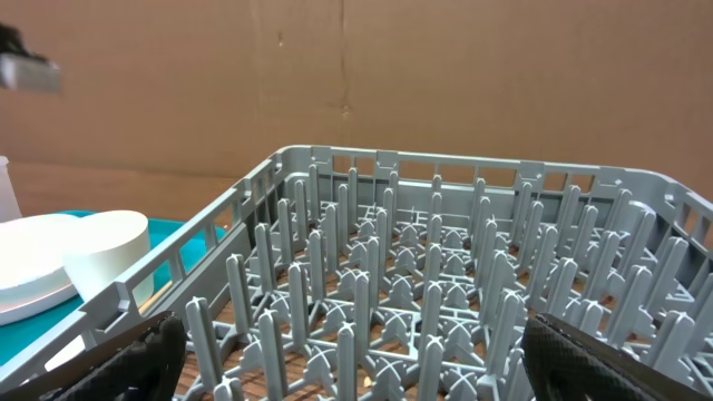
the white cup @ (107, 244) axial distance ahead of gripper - 19 centimetres.
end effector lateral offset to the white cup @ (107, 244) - Left by 22 centimetres.
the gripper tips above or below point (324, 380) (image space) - Above.
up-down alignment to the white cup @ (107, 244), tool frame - Down by 9 centimetres.
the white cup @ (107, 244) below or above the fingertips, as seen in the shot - Above.
